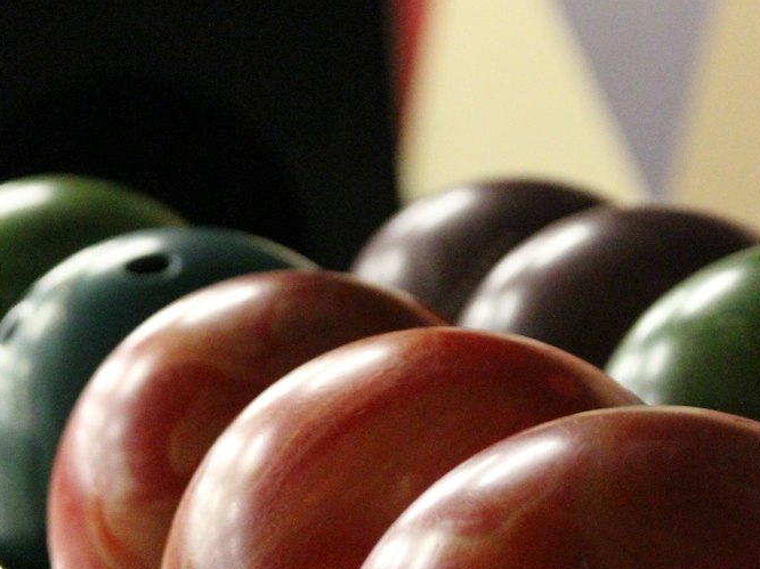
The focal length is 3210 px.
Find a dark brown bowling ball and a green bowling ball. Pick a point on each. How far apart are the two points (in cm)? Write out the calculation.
Dark brown bowling ball: pixel (599, 275), depth ≈ 169.3 cm
Green bowling ball: pixel (67, 364), depth ≈ 167.8 cm
Gap across the image ≈ 28.3 cm
Depth gap = 169.3 - 167.8 = 1.5 cm
Distance = sqrt(gap across the image^2 + depth gap^2) = sqrt(28.3^2 + 1.5^2) = 28.3 cm
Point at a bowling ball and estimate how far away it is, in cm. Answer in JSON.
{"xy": [325, 519], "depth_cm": 133.4}
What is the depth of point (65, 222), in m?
1.912
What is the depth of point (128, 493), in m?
1.505
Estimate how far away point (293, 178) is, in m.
2.305
